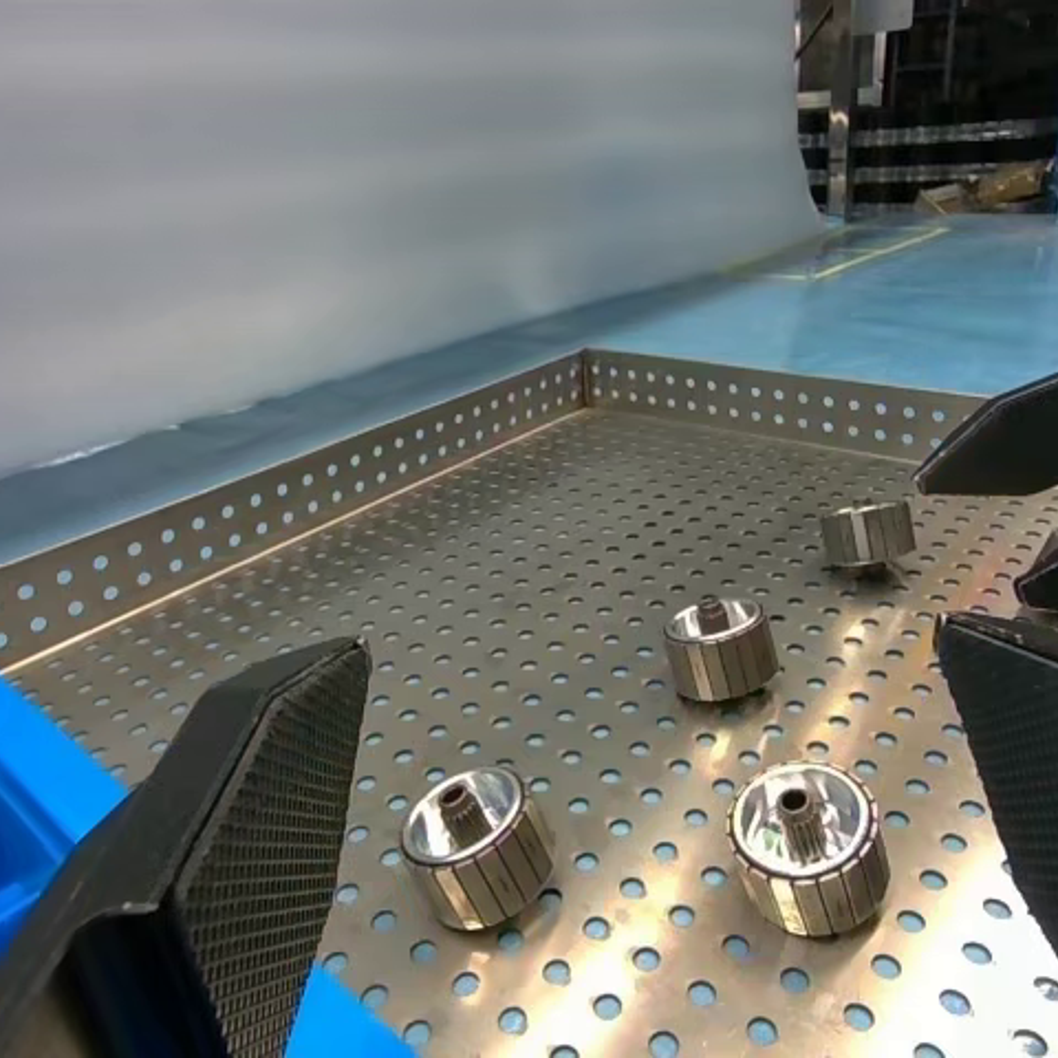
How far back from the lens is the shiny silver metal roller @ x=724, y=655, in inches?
11.6 in from the camera.
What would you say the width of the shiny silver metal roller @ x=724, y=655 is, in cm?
3.7 cm or so.
